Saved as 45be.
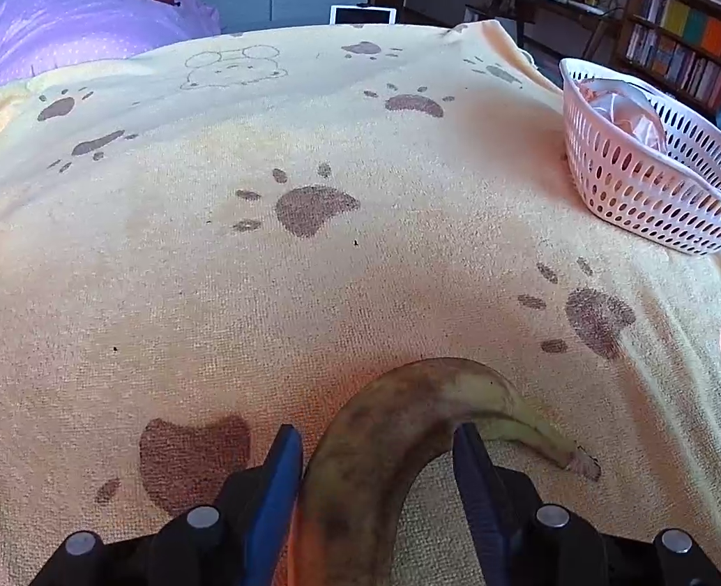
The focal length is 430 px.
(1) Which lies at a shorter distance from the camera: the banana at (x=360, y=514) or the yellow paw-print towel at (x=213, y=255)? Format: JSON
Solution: {"value": "banana"}
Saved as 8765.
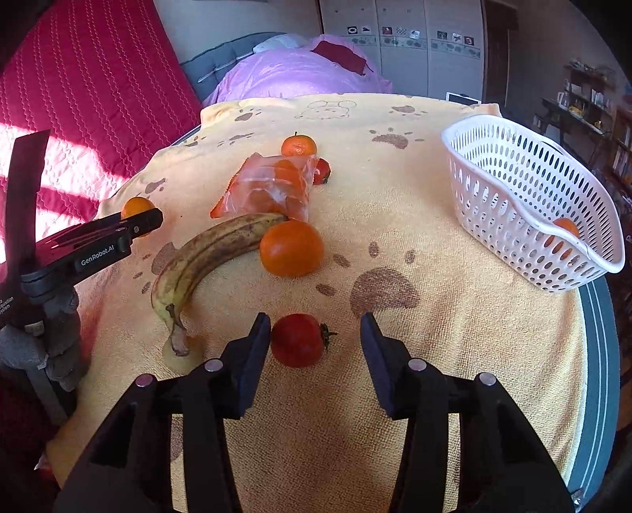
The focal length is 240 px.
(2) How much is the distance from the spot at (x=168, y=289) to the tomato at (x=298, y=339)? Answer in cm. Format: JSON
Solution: {"value_cm": 9.8}
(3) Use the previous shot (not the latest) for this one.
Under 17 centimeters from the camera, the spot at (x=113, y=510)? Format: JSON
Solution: {"value": true}
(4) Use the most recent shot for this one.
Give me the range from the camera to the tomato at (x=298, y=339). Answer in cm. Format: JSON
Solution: {"value_cm": 11.6}
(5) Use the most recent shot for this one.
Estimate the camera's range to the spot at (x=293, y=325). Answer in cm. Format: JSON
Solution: {"value_cm": 12.0}
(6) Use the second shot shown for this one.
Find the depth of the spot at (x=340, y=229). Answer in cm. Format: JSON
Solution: {"value_cm": 19.2}
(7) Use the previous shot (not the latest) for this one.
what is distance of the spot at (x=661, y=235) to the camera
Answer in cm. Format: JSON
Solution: {"value_cm": 22.5}
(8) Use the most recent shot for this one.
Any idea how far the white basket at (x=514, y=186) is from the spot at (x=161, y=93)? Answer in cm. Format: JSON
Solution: {"value_cm": 128.6}
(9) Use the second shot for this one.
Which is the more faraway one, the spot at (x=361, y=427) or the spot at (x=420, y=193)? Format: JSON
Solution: {"value": "spot at (x=420, y=193)"}
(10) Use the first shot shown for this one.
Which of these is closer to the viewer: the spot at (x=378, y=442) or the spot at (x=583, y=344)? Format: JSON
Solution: {"value": "spot at (x=378, y=442)"}
